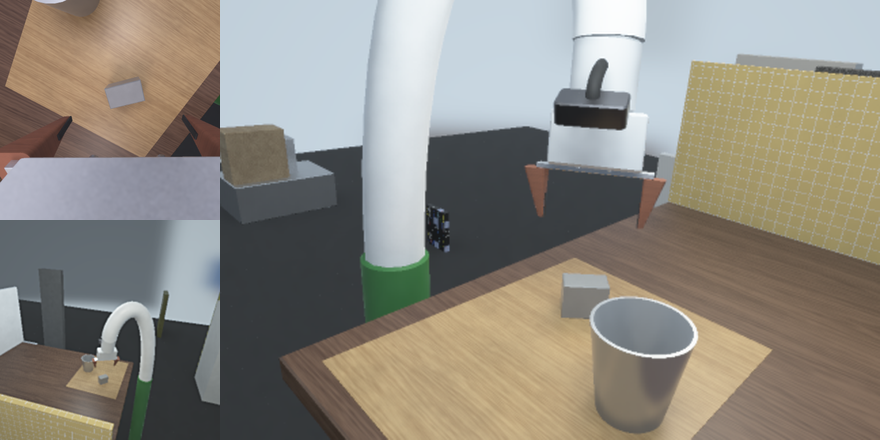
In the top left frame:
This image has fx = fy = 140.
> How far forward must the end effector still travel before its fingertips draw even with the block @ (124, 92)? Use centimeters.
Something like 7.3cm.
